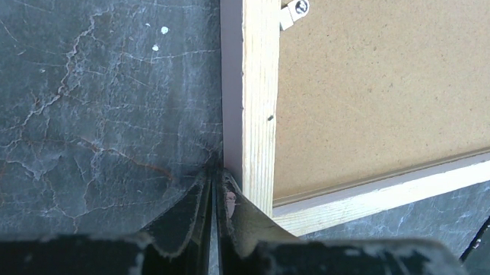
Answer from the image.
is it lined up with the brown cardboard sheet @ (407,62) within 42 millimetres or not
nope
